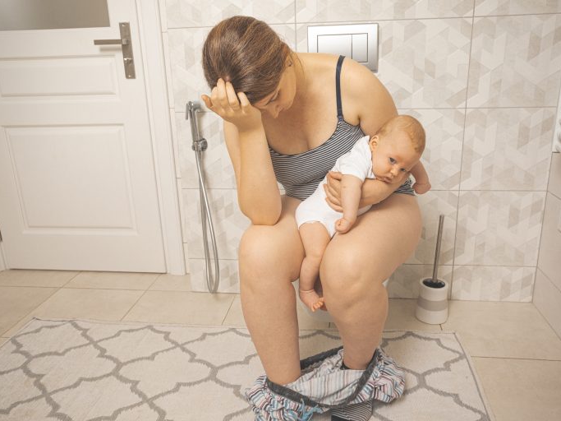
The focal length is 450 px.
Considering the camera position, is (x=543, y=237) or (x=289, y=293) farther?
(x=543, y=237)

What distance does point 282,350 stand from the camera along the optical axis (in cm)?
109

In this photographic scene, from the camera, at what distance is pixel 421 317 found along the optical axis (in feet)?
5.27

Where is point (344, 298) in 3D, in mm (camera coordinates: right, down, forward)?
(144, 198, 1005)

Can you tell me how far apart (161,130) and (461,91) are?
115 centimetres

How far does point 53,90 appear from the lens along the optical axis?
1.85m

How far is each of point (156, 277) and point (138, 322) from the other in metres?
0.38

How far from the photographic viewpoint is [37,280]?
2033 mm

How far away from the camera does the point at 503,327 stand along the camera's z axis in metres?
1.55

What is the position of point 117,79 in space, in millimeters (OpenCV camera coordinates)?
(-653, -527, 1810)

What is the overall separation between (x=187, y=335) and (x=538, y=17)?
157cm

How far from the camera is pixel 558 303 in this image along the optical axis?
1.49 meters

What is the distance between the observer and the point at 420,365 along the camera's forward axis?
4.46ft

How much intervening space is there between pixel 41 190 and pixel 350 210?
1.57 m

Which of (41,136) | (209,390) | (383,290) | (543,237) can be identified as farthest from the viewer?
(41,136)

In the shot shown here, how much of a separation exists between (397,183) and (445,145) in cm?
59

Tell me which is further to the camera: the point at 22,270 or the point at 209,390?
the point at 22,270

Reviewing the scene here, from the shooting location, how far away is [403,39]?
4.92ft

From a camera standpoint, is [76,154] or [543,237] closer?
[543,237]

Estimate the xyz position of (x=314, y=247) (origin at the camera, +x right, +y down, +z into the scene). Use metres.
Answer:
(0.08, 0.09, 1.09)

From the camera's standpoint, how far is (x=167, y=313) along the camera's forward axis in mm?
1730

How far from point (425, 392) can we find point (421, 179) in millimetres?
592

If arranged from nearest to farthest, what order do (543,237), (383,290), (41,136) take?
(383,290) → (543,237) → (41,136)
